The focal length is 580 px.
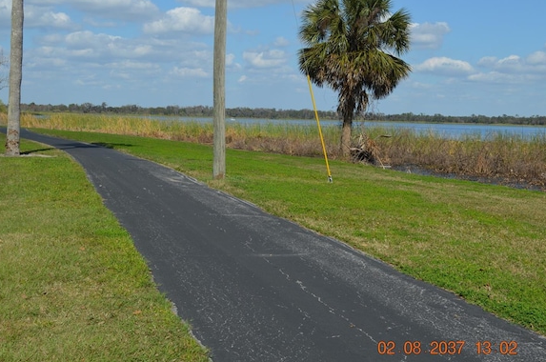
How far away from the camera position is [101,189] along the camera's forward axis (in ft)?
42.1

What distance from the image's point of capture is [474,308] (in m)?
5.98

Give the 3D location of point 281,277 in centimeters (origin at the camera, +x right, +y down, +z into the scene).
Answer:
(10, 113, 682)

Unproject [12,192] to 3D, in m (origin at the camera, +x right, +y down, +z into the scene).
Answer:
(-5.21, 0.24, 11.67)

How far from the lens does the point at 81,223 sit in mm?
9021

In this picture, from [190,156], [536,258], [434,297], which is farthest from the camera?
[190,156]

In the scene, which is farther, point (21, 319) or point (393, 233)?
point (393, 233)

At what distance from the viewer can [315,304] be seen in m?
5.94

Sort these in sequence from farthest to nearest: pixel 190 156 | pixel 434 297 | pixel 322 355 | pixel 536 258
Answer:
pixel 190 156, pixel 536 258, pixel 434 297, pixel 322 355

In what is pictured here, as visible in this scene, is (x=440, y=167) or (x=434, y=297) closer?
(x=434, y=297)

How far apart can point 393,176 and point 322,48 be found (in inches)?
357

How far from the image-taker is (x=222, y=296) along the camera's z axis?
608 centimetres

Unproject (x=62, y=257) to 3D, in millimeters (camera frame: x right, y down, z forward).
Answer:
(-2552, 929, 7068)

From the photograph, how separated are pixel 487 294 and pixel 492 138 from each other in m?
22.6

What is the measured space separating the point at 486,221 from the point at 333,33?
1743 cm

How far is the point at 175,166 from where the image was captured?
18.3m

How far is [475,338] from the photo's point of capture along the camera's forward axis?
17.0 ft

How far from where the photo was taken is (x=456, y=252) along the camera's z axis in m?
8.27

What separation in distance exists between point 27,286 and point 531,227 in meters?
8.60

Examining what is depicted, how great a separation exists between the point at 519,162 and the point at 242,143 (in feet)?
53.0

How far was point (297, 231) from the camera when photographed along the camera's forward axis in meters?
9.50

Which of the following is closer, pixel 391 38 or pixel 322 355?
pixel 322 355

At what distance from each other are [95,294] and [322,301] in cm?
229
